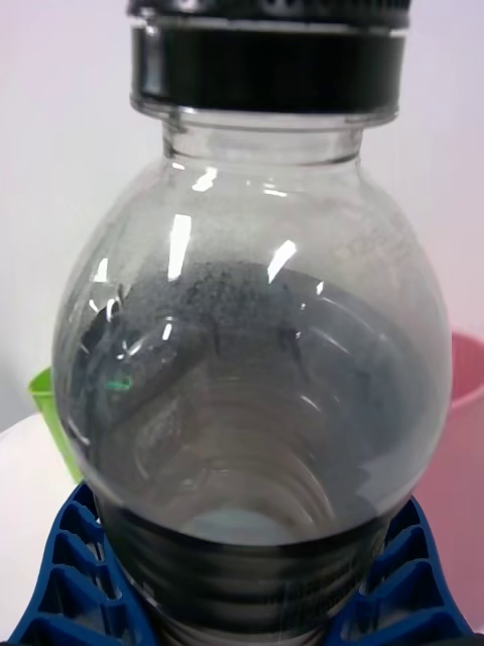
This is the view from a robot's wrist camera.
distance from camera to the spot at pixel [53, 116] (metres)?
0.549m.
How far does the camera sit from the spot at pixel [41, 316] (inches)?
30.6in.
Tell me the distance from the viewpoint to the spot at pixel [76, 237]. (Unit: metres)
0.622m.
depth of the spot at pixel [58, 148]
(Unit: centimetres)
56.7cm.
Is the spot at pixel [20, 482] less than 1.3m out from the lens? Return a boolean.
True
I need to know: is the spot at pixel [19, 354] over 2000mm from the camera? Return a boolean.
False
